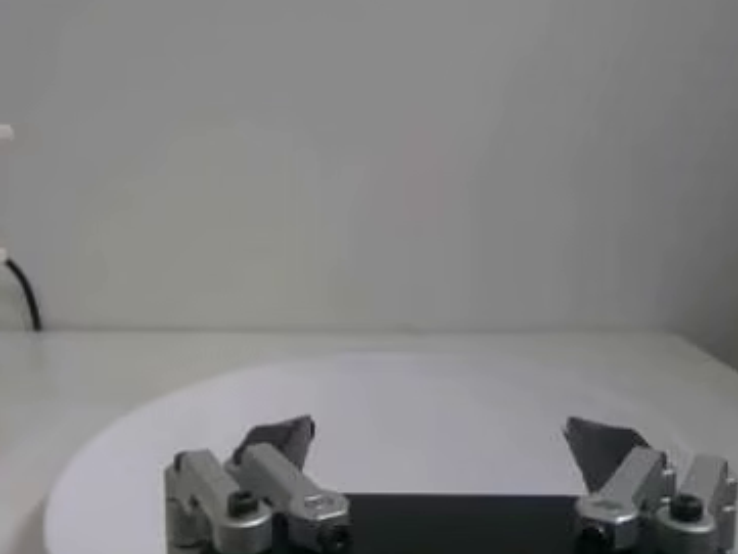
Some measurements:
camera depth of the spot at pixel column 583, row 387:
46.7 cm
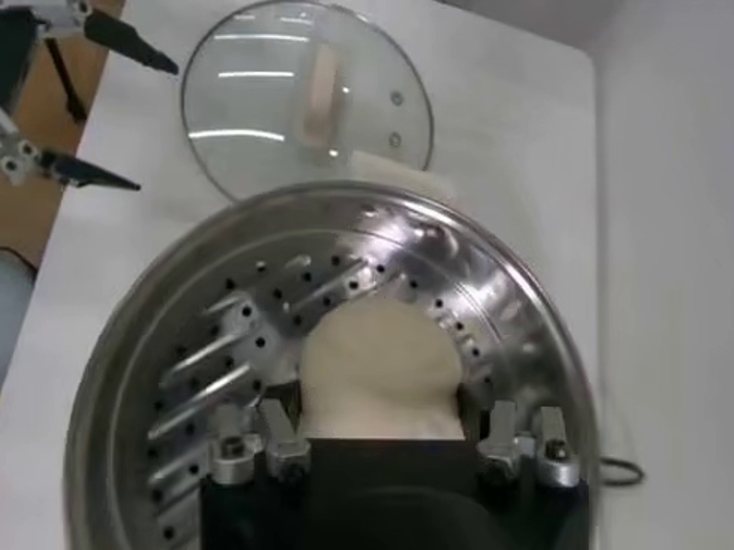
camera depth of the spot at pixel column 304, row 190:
29.9 cm
